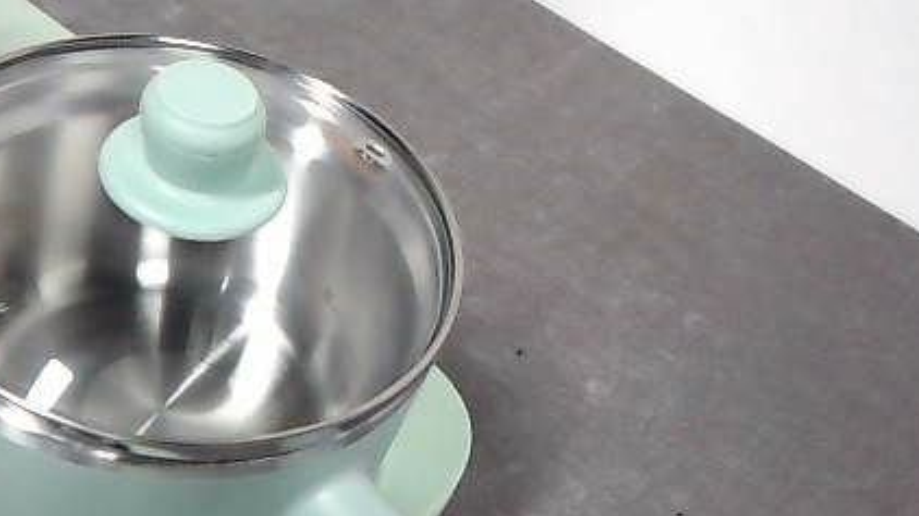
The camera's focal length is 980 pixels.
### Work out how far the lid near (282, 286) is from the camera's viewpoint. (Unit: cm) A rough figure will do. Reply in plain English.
The depth of the lid near (282, 286) is 30 cm.

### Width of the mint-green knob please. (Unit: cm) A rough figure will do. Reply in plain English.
To grasp the mint-green knob, the gripper must open about 4 cm.

